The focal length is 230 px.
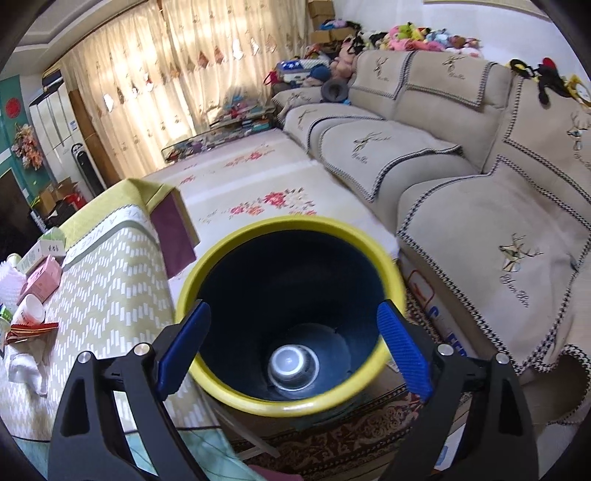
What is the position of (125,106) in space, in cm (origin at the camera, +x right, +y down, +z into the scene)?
(-195.2, -157.2, 172.2)

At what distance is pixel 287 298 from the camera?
14.64 inches

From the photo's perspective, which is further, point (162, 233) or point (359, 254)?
point (162, 233)

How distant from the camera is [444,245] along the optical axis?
0.543 metres

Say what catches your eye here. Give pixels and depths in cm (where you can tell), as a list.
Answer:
- bin [288, 314]: 40.1 cm
- white bottle [30, 310]
- pink box [43, 275]
- green zigzag cloth [107, 292]: 18.8 cm
- beige sofa [462, 177]: 64.9 cm

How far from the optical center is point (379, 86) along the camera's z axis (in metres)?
1.303

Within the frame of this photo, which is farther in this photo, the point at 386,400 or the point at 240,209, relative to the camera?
the point at 240,209

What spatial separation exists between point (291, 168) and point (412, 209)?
95.9cm

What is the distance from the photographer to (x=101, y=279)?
0.205 m

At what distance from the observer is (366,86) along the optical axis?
1.417 meters

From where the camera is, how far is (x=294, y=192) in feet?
4.021

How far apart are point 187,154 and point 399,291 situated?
99.94 inches

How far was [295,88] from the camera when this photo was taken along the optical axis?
5.794 ft

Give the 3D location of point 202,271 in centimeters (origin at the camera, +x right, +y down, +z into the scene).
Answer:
(-11.0, 3.5, 25.7)

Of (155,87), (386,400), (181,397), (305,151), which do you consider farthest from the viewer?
(155,87)

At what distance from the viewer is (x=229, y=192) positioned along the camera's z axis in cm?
134.8

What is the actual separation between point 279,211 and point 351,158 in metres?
0.436

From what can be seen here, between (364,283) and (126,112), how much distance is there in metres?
2.973
